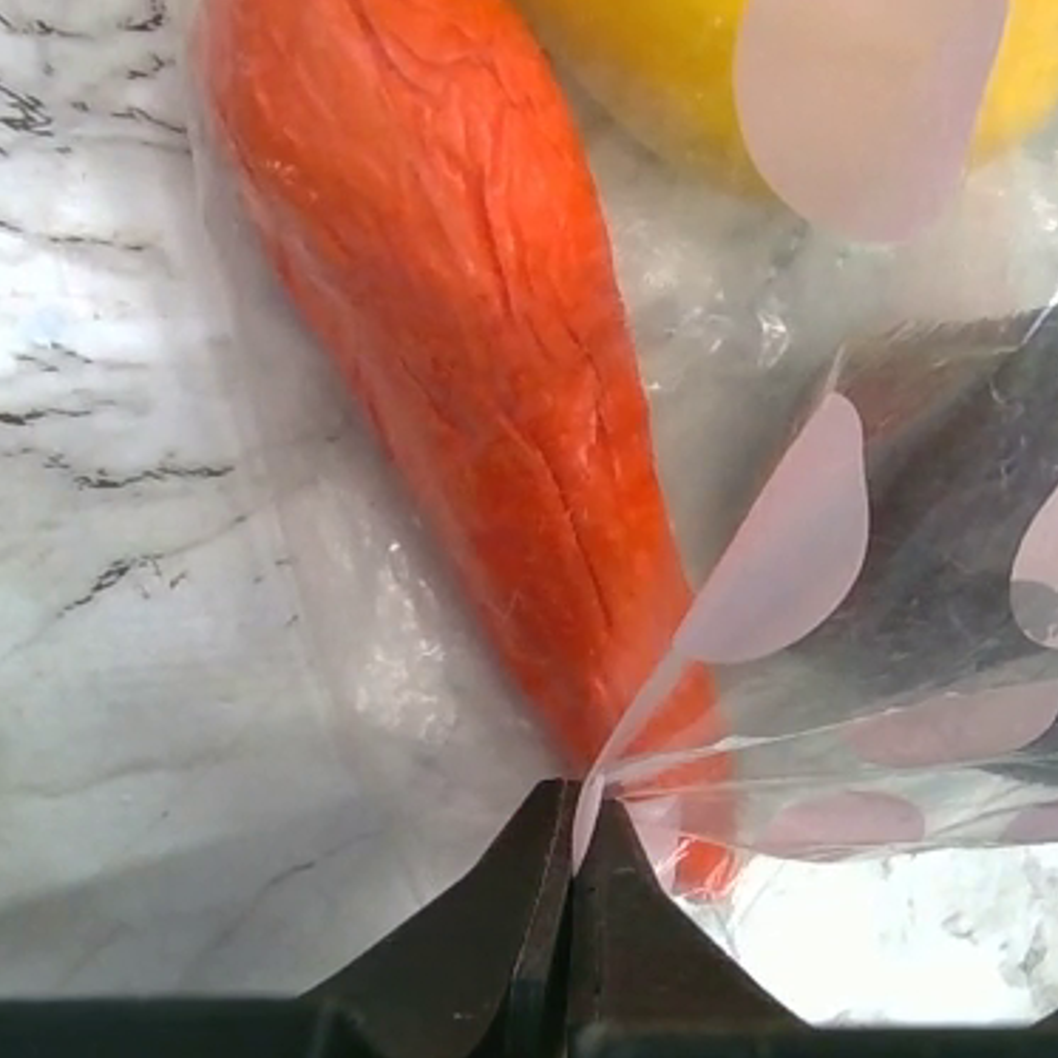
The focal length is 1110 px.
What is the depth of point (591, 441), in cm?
13.6
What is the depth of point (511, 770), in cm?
17.0
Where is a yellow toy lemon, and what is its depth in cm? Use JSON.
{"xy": [648, 49], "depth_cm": 13.7}
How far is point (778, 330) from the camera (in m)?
0.181
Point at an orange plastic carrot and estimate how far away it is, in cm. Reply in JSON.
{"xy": [395, 126], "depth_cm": 11.4}
